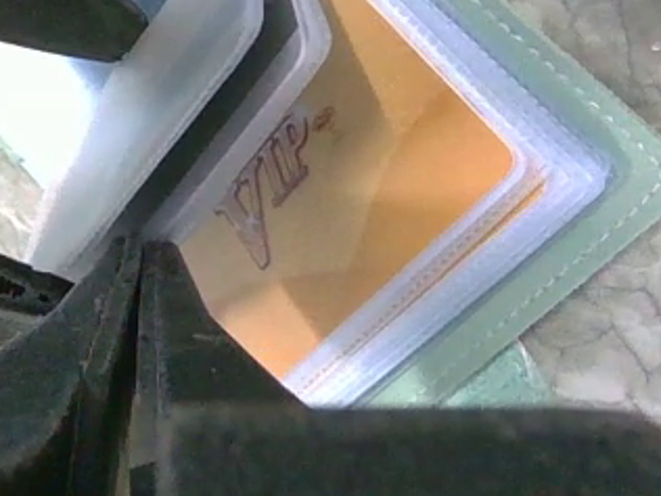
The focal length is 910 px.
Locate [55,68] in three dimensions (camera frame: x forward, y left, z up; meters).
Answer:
(0.191, 0.061, 0.039)

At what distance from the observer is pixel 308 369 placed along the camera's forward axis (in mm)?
166

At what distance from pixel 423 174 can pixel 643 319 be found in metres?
0.045

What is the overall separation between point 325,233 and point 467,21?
42mm

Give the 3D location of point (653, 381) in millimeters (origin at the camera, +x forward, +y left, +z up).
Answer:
(161, -51, -21)

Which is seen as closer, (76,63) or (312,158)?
(312,158)

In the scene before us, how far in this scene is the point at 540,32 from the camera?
149 millimetres

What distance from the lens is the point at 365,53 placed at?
0.457 feet

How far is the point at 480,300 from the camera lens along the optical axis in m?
0.167

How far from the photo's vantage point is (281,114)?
132 mm

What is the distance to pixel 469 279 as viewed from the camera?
15.5cm

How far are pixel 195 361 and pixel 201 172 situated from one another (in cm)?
5.2

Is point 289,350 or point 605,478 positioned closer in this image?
point 605,478

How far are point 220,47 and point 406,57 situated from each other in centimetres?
2.8

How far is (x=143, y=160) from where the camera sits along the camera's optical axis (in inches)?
5.56

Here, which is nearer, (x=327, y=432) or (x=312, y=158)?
(x=327, y=432)

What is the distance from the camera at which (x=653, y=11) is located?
0.141 m

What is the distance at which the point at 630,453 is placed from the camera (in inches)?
1.41

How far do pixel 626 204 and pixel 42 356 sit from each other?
3.88 inches

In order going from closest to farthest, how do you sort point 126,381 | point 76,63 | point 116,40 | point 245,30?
point 126,381 < point 245,30 < point 116,40 < point 76,63

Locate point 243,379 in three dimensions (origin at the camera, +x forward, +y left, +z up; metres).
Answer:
(0.090, 0.009, -0.013)

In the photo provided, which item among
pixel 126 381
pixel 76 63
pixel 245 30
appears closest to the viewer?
pixel 126 381
